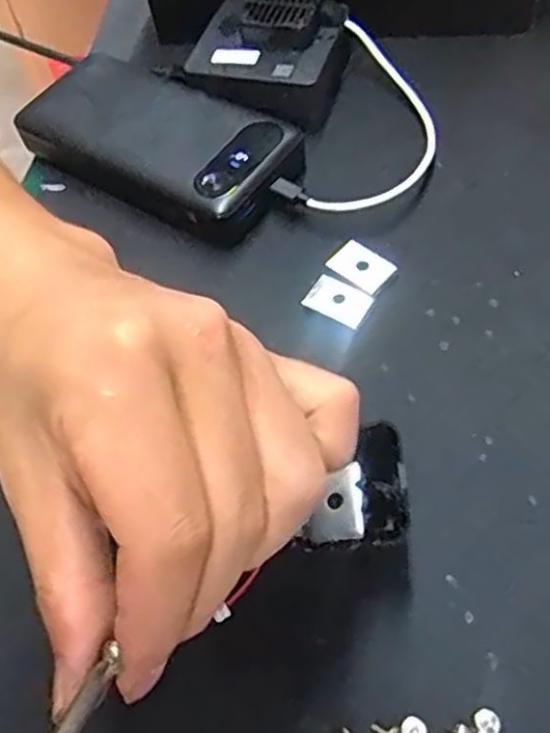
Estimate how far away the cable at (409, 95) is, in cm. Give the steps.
Edge pixels: (368, 32), (293, 206)
Actual size ≈ 9.8 cm
Size in the image = sqrt((368 - 293)^2 + (206 - 32)^2) = 189 px
Focal length ≈ 690 px
Depth = focal length * actual size / size in the image = 690 * 9.8 / 189 = 35.8 cm
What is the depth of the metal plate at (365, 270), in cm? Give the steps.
Edge pixels: (336, 251), (386, 282)
Actual size ≈ 2.8 cm
Size in the image = sqrt((386 - 336)^2 + (282 - 251)^2) = 59 px
Depth = focal length * actual size / size in the image = 690 * 2.8 / 59 = 32.7 cm
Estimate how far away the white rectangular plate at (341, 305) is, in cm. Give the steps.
Edge pixels: (311, 287), (366, 315)
Actual size ≈ 2.8 cm
Size in the image = sqrt((366 - 311)^2 + (315 - 287)^2) = 62 px
Depth = focal length * actual size / size in the image = 690 * 2.8 / 62 = 31.2 cm
